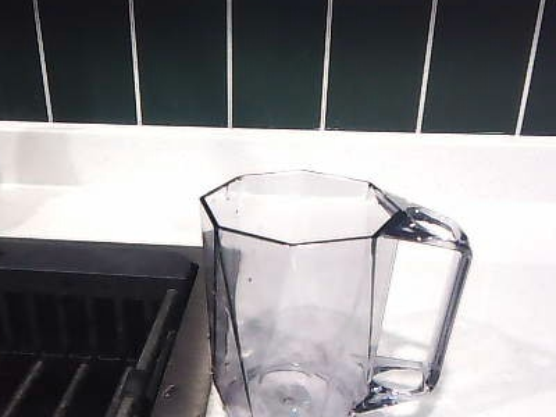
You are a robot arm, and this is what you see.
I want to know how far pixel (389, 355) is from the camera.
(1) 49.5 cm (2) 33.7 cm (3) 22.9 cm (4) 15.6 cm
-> (2)
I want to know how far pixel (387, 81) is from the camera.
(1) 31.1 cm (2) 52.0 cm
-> (2)
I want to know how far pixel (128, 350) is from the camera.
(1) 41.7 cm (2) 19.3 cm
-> (1)
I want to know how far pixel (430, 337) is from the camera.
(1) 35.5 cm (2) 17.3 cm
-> (1)
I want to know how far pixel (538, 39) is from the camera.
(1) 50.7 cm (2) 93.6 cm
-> (1)
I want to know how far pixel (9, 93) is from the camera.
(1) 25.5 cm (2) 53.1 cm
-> (2)
